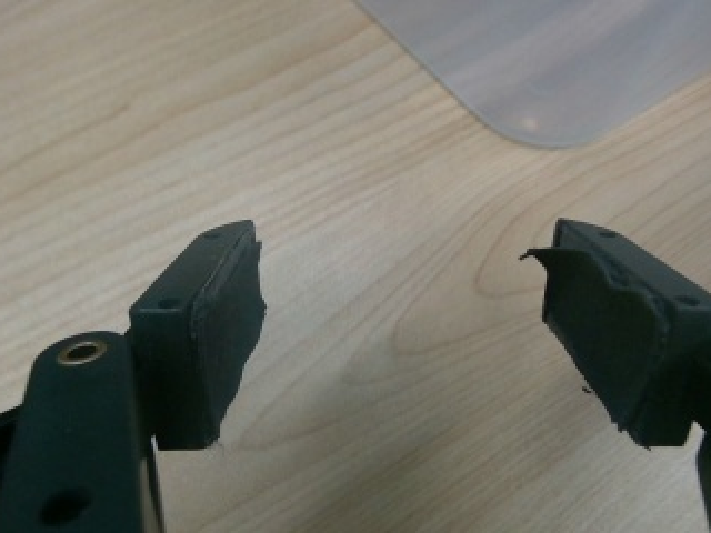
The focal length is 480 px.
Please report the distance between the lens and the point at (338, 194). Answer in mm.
159 mm
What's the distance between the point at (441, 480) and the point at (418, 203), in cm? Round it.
8 cm
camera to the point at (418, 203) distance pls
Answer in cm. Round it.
16 cm
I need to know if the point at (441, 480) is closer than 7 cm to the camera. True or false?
false
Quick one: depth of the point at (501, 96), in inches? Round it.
7 in
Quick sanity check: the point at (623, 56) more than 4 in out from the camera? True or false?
true
